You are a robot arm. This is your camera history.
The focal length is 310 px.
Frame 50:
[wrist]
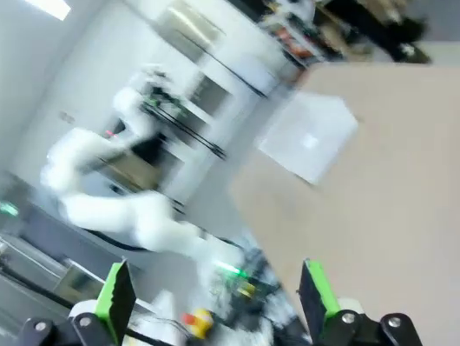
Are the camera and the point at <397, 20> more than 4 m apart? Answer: No
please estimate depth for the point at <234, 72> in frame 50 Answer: 3.98 m
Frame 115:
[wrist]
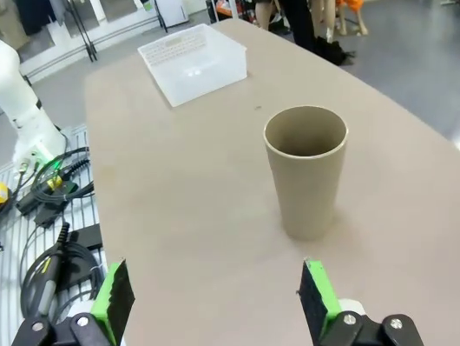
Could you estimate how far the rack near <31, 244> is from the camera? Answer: 0.67 m
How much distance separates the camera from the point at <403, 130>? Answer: 0.51 m
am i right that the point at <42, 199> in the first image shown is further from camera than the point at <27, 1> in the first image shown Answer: Yes
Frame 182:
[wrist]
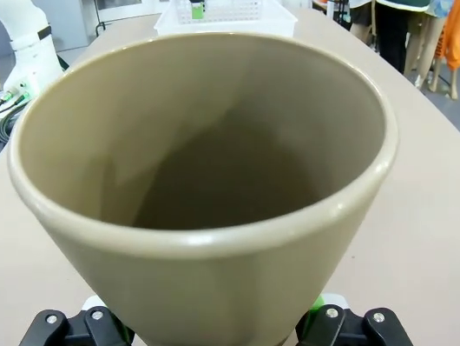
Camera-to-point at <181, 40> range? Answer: 0.10 m
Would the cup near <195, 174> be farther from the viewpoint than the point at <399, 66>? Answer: No
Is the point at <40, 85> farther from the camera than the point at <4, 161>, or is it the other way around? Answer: The point at <40, 85>
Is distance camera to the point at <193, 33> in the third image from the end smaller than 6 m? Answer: Yes
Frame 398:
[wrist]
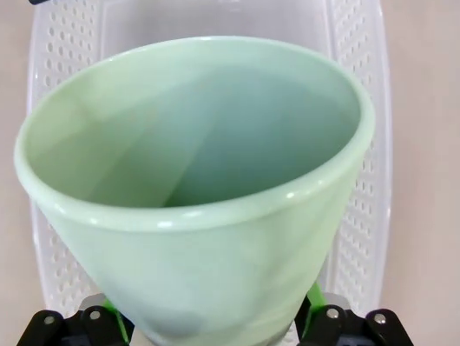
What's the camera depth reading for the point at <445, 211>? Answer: 0.21 m
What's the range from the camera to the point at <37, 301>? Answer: 0.26 m
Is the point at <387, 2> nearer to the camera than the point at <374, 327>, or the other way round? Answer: The point at <374, 327>
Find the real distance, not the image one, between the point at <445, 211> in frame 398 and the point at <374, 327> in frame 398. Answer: 0.18 m
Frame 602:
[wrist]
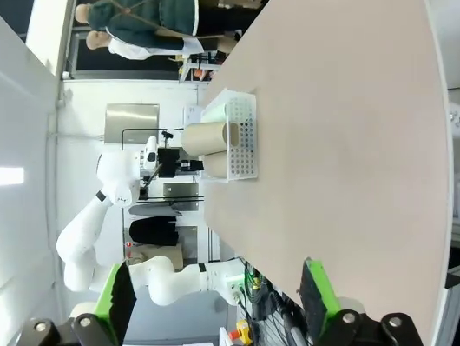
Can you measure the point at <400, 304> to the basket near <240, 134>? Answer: 0.48 m
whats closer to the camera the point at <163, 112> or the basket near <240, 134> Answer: The basket near <240, 134>
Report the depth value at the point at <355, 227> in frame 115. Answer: 0.40 m
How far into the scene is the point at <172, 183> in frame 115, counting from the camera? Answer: 0.52 m
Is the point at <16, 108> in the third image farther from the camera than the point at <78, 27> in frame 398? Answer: Yes
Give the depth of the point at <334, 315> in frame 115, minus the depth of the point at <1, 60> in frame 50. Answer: -1.86 m
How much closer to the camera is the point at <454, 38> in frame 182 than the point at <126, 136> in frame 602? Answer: 2.25 m
